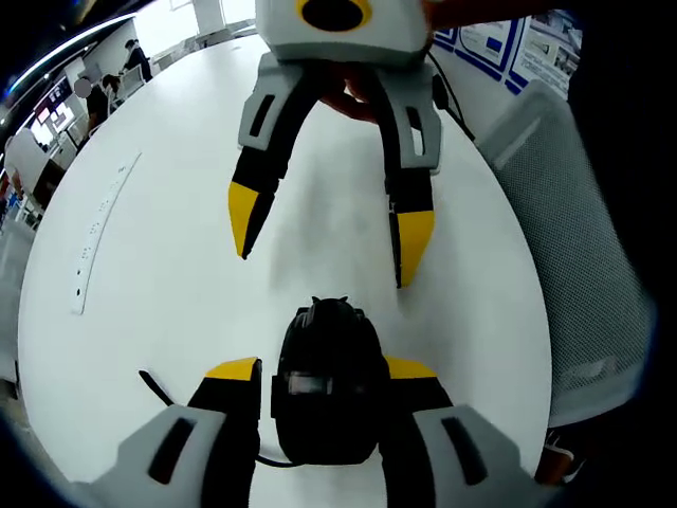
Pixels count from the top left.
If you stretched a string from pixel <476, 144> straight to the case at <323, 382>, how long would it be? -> 0.39 meters
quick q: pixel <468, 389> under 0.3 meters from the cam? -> yes
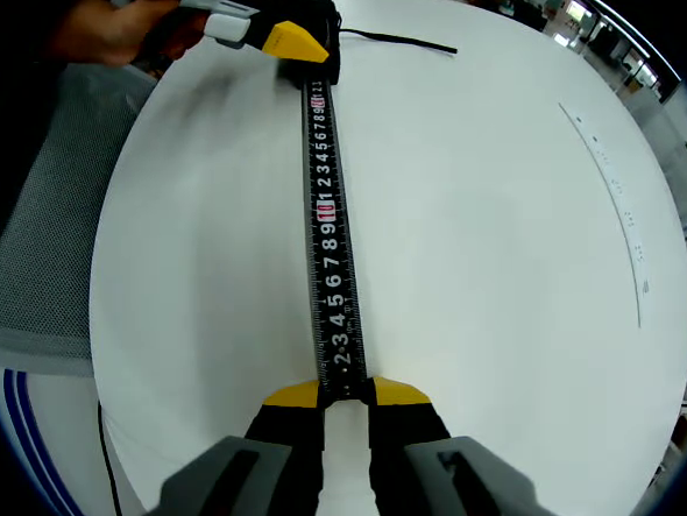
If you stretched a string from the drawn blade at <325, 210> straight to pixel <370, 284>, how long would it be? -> 0.05 meters
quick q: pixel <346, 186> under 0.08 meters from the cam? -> no
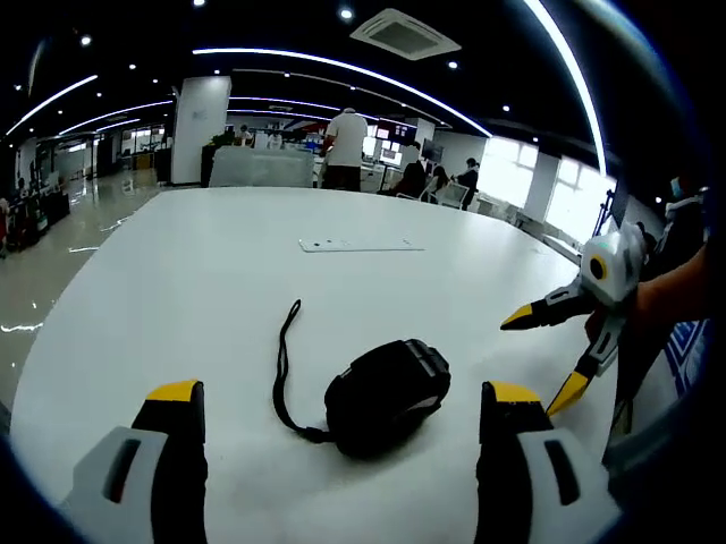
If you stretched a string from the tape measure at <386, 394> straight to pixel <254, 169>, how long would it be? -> 0.99 meters
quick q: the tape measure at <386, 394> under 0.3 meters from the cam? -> yes
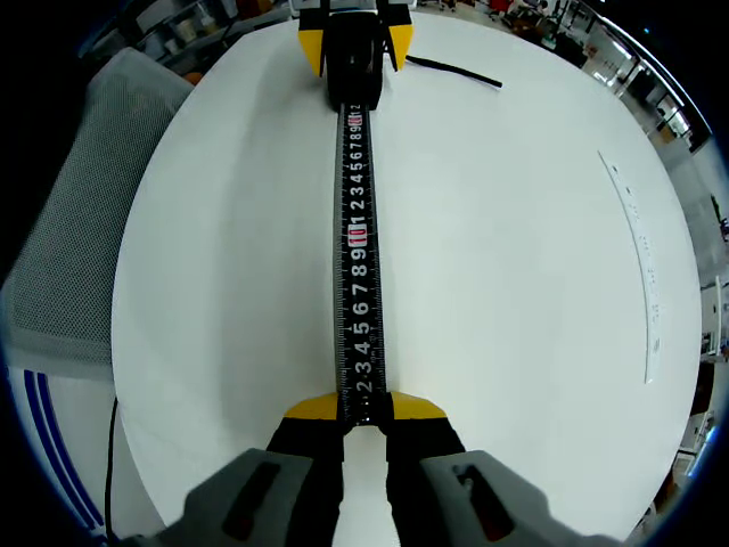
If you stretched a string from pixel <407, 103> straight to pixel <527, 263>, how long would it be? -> 0.17 meters
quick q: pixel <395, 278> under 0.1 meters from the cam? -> no
